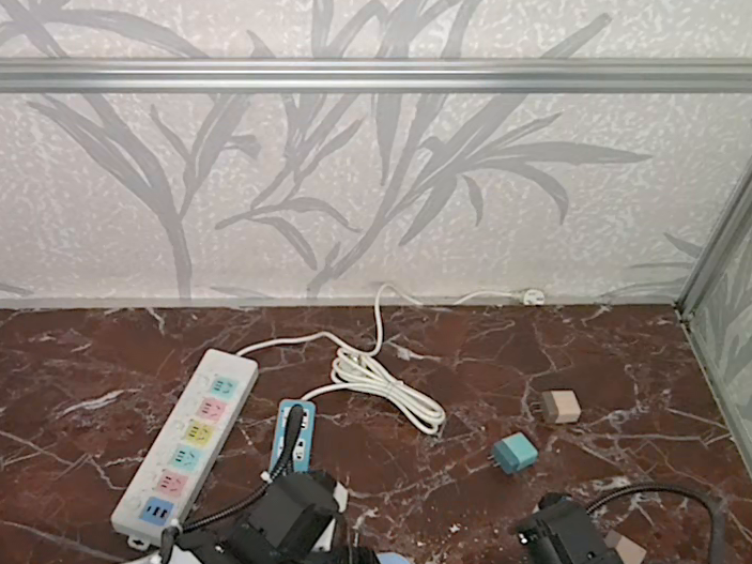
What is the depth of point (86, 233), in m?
1.190
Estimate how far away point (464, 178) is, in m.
1.123
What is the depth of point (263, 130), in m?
1.060
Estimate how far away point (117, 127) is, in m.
1.046
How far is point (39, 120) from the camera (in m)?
1.044
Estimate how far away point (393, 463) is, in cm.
106.3
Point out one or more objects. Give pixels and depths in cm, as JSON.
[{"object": "white bundled strip cable", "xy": [357, 369], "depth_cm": 112.3}, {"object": "teal adapter", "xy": [513, 453], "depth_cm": 104.2}, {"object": "pink adapter", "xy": [559, 405], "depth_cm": 109.0}]
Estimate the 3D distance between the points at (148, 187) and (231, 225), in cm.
13.6
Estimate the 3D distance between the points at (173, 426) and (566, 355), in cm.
59.5
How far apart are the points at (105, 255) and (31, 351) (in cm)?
18.6
